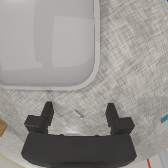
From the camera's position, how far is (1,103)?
14.9 cm

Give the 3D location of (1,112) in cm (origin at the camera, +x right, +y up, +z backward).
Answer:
(-19.6, -7.0, -16.5)

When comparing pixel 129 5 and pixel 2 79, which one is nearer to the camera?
pixel 129 5

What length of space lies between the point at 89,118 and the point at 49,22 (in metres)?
0.15

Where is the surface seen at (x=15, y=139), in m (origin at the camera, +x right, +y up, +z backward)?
(-0.232, -0.190, -0.234)

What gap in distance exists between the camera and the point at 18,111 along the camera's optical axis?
0.506 feet

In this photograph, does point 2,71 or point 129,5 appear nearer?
point 129,5

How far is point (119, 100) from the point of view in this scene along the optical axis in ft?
0.43

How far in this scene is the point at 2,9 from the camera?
0.214 ft

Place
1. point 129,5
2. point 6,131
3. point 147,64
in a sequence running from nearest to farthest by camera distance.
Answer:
point 129,5
point 147,64
point 6,131

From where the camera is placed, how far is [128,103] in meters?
0.13

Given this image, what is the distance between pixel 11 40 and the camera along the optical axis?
88mm

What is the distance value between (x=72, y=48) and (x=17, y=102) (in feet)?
0.45

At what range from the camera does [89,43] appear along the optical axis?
0.09 m

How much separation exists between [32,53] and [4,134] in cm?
34.9

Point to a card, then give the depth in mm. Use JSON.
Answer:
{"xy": [165, 122], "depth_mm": 165}

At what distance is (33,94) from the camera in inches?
5.15

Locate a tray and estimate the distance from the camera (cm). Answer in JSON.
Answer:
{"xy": [41, 32], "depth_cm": 8.6}

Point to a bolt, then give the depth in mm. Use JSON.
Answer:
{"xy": [81, 115], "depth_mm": 142}
